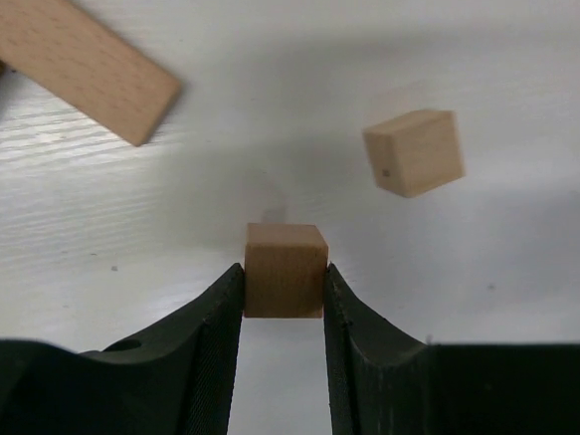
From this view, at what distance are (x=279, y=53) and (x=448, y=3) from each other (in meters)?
0.083

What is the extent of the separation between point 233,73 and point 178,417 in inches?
5.35

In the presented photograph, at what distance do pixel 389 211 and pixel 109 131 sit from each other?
13.3cm

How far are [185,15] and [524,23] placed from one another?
16.0 centimetres

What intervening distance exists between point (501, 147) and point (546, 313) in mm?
115

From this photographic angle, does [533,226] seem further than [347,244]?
Yes

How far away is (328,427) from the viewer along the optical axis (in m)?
0.223

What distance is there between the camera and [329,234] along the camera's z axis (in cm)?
19.3

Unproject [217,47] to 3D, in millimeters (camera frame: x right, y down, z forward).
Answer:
(-30, -69, 161)

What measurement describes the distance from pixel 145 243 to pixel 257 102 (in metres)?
0.079

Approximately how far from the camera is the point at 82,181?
0.531 ft

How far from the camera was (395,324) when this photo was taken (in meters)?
0.215

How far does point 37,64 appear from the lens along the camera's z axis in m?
0.137

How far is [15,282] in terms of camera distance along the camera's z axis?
6.51 inches

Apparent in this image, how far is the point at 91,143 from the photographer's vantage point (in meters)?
0.159

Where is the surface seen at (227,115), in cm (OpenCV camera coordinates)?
(-2.7, -4.3, 16.8)

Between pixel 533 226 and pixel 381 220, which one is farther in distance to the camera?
pixel 533 226

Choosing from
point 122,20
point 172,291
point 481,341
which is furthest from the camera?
point 481,341

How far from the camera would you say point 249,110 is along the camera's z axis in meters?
0.170

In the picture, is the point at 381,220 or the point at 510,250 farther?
the point at 510,250

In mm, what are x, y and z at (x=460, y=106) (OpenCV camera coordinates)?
(84, -55, 191)

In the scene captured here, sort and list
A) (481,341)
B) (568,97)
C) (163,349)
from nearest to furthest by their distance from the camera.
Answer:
(163,349) < (568,97) < (481,341)

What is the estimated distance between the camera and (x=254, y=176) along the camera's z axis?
177mm
